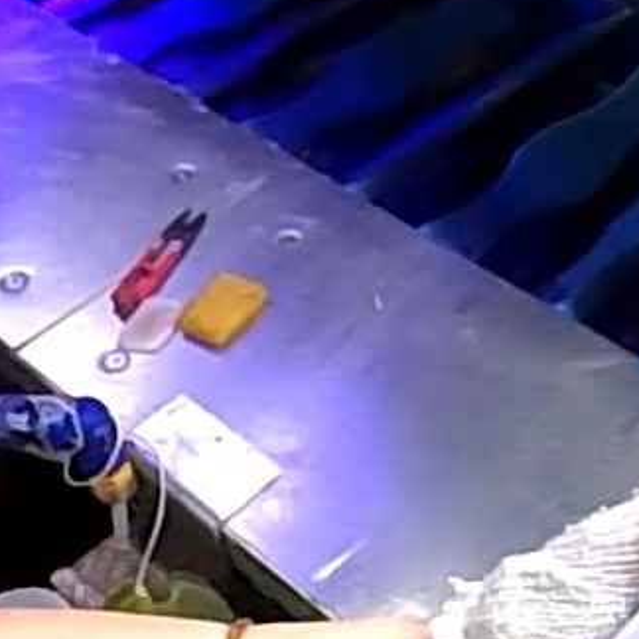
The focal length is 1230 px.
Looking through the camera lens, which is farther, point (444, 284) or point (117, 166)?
point (117, 166)

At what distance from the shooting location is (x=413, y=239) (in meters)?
0.80

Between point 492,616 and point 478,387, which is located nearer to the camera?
point 492,616

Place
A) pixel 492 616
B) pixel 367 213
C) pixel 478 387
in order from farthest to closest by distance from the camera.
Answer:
pixel 367 213 → pixel 478 387 → pixel 492 616

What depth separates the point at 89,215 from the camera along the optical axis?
0.86 meters

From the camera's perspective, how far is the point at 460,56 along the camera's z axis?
1.08m

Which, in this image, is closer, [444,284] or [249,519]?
[249,519]

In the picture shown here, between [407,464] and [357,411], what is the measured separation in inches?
2.04

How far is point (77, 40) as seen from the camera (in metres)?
1.02

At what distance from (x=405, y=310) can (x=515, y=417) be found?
0.11 m

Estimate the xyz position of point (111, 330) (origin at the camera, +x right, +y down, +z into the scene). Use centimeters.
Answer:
(-12.7, 0.7, 77.1)

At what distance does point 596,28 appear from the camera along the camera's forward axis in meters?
1.08

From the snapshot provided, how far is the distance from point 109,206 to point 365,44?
0.31 meters

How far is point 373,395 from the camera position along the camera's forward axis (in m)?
0.71

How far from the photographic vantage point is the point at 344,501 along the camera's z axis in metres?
0.65

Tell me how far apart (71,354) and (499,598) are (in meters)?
0.48

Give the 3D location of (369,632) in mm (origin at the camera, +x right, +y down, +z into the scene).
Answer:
(15, 90, 351)

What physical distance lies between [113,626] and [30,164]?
1.964 ft

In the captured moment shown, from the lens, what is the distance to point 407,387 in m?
0.71

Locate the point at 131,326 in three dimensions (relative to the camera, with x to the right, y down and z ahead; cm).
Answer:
(-11.4, 0.5, 76.8)

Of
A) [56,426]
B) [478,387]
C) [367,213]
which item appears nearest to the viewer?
[56,426]

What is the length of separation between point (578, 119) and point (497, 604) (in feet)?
2.28

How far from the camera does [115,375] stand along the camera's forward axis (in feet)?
2.46
